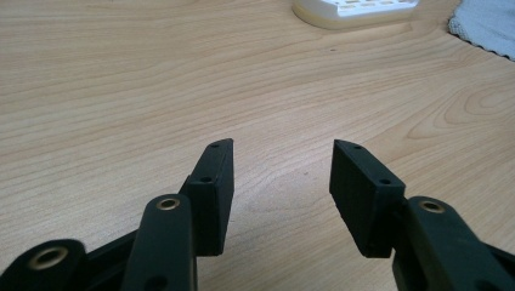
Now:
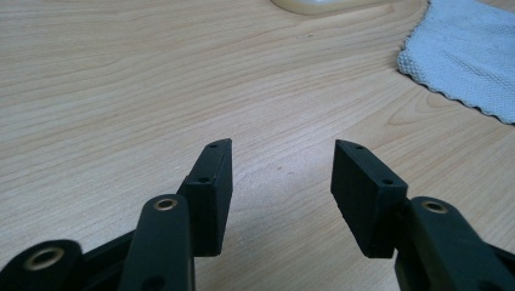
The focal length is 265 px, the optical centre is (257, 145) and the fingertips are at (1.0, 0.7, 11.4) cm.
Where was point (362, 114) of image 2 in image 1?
[382, 127]
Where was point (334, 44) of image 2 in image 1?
[355, 58]
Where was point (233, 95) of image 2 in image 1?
[262, 102]
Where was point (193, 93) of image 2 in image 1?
[225, 99]
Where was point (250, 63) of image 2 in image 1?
[277, 73]
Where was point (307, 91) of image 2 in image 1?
[331, 102]
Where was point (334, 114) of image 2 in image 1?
[356, 125]
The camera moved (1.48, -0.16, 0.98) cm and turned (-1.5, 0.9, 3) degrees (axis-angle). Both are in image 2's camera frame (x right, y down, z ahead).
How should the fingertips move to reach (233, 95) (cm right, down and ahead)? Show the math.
Same point in image 1: (262, 102)
Lens distortion: small
Without the rotation = (262, 102) rotated by (1.5, -0.9, -3) degrees = (255, 95)
Shift in x = 255 - 233 = 22 px
Pixels from centre = 255 - 257 = -2 px
Depth = (focal length · move right - pixels from centre · move ahead) / shift = (265 · 1.48 - (-2) · 0.98) / 22 = (392.2 - (-1.96)) / 22 = 394.16 / 22 = 17.9 cm
Right of the camera = (x - centre x) · depth / focal length = (233 - 257) · 17.9 / 265 = -1.6 cm
Down from the camera = (y - centre y) · depth / focal length = (95 - 145) · 17.9 / 265 = -3.4 cm
From the fingertips = (right, down, depth) - fingertips = (-1.6, -3.4, 17.9) - (1.0, 0.7, 11.4) = (-2.6, -4.1, 6.5) cm
Between the fingers? no
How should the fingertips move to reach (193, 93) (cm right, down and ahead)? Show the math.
Same point in image 1: (225, 99)
Lens distortion: small
Without the rotation = (225, 99) rotated by (1.5, -0.9, -3) degrees = (218, 94)
Shift in x = 218 - 193 = 25 px
Pixels from centre = 218 - 257 = -39 px
Depth = (focal length · move right - pixels from centre · move ahead) / shift = (265 · 1.48 - (-39) · 0.98) / 25 = (392.2 - (-38.22)) / 25 = 430.42 / 25 = 17.2 cm
Right of the camera = (x - centre x) · depth / focal length = (193 - 257) · 17.2 / 265 = -4.2 cm
Down from the camera = (y - centre y) · depth / focal length = (93 - 145) · 17.2 / 265 = -3.4 cm
From the fingertips = (right, down, depth) - fingertips = (-4.2, -3.4, 17.2) - (1.0, 0.7, 11.4) = (-5.2, -4.1, 5.8) cm
Between the fingers? no
